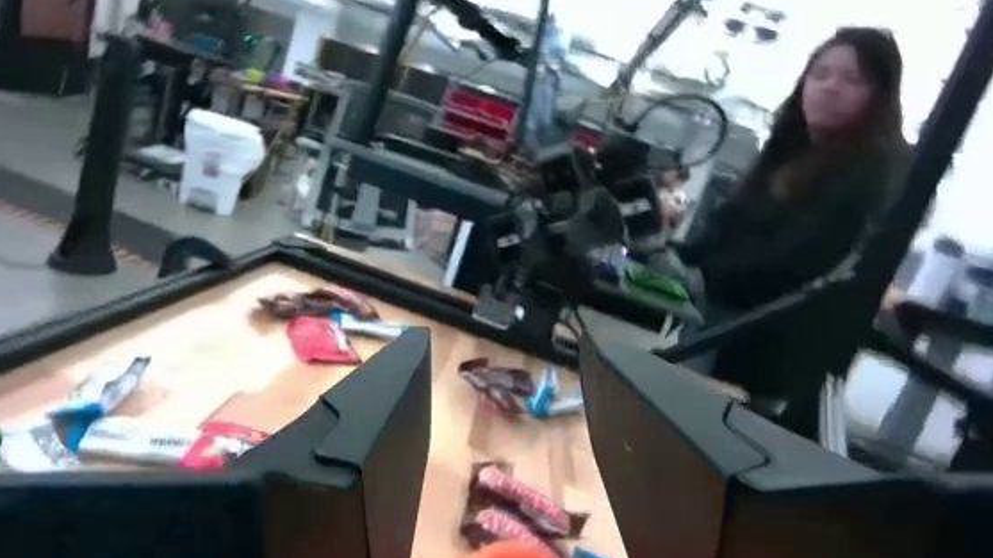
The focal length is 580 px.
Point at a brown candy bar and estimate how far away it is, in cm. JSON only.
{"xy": [496, 487], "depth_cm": 41.1}
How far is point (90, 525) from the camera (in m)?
0.035
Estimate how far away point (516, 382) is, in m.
0.628
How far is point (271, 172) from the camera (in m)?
4.813
